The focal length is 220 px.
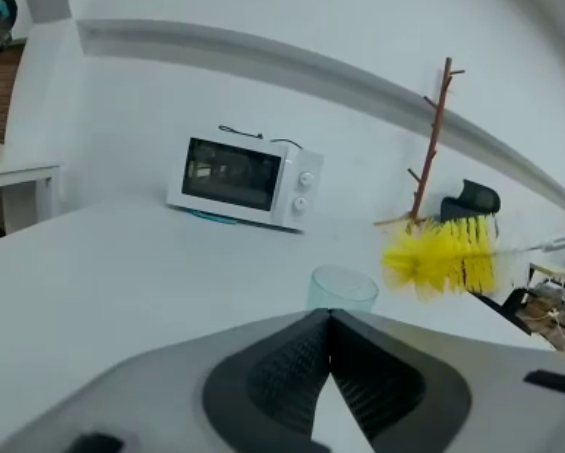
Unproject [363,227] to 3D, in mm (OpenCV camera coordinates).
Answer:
(361, 11, 941)

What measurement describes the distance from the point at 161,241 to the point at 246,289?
22.5 centimetres

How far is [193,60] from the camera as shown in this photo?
0.92 m

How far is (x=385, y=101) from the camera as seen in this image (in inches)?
39.01

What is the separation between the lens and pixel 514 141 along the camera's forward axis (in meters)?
0.90

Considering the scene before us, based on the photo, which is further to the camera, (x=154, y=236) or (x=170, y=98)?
(x=170, y=98)

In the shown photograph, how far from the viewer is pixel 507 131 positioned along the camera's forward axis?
0.88 meters

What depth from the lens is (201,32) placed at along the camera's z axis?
2.662 ft

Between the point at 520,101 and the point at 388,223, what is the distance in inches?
52.97

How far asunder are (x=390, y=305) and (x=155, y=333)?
371 millimetres

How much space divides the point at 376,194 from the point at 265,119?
71.9cm

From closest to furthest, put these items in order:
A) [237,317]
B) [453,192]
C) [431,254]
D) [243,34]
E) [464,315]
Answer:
[431,254] < [237,317] < [464,315] < [243,34] < [453,192]

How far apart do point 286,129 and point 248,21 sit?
54.0 cm

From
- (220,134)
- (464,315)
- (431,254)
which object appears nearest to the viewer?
(431,254)

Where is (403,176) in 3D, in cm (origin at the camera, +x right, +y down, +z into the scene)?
(68.9, -28.1, 111.7)

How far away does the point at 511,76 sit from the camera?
2.509 feet

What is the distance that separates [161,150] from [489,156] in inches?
80.28

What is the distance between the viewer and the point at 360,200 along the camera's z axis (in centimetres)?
114.5

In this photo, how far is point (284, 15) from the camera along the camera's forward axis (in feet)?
2.43

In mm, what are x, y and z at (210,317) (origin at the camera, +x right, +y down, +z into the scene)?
(-97, 119, 285)

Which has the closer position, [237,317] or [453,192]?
[237,317]

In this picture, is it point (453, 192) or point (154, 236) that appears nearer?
point (154, 236)

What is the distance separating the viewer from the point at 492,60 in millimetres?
748
